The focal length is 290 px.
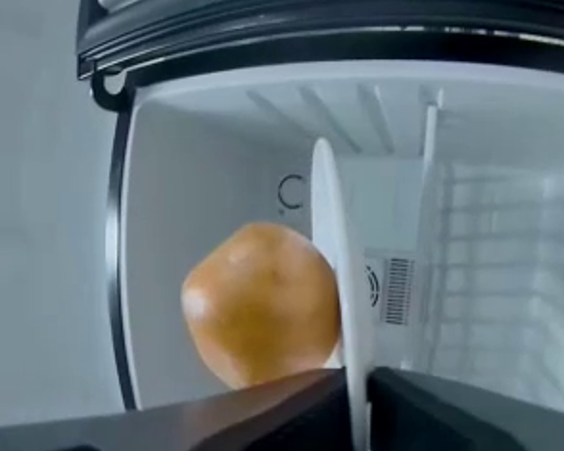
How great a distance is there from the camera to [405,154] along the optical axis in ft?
1.03

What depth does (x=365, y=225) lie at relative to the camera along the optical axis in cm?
36.4

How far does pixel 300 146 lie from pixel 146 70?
0.638 ft

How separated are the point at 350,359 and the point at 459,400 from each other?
1.53 inches

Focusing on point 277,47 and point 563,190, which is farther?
point 563,190

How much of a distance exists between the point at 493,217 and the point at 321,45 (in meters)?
0.29

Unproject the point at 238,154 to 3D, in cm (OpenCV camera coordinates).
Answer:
(-5.3, -8.4, 35.0)

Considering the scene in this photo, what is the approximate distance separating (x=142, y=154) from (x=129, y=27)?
0.11 meters

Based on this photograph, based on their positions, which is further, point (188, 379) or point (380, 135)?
point (188, 379)

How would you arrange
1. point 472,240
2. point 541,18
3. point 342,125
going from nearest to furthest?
point 541,18
point 342,125
point 472,240

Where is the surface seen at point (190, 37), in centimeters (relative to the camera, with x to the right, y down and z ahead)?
(-6.1, -11.3, 16.4)

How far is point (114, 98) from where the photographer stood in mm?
240

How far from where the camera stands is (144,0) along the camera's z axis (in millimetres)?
161

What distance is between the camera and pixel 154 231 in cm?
27.2

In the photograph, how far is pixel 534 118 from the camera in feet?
0.47

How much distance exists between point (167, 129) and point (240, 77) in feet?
0.34

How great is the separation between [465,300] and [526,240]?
4.35 inches

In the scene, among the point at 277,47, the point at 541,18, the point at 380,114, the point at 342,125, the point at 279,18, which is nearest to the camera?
the point at 541,18

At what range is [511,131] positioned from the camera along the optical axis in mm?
176

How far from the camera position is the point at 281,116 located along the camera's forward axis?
24.7 cm

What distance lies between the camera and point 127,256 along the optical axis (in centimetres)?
25.3

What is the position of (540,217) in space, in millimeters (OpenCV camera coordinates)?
(310, -9, 262)

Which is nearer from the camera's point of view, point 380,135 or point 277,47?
point 277,47
